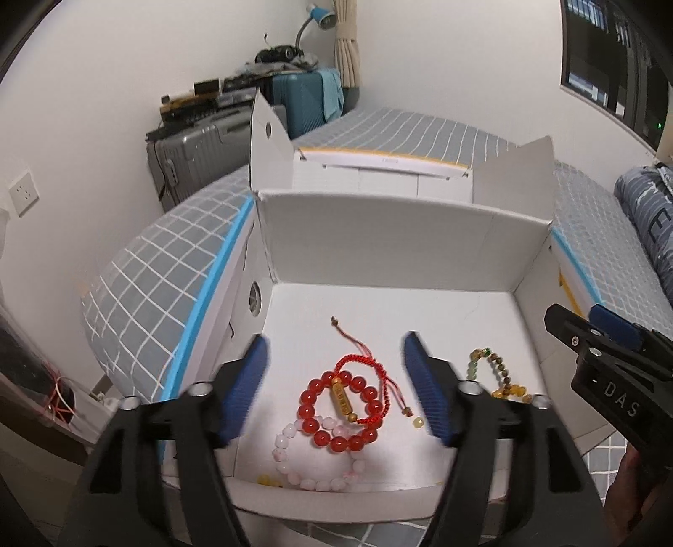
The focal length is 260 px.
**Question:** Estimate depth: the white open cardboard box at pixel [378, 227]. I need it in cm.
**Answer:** The white open cardboard box at pixel [378, 227] is at a depth of 24.5 cm.

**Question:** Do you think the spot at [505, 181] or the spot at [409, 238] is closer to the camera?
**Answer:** Of the spot at [409, 238] and the spot at [505, 181], the one nearer the lens is the spot at [409, 238].

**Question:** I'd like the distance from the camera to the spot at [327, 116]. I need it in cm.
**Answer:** Relative to the camera, the spot at [327, 116] sits at a depth of 95.9 cm.

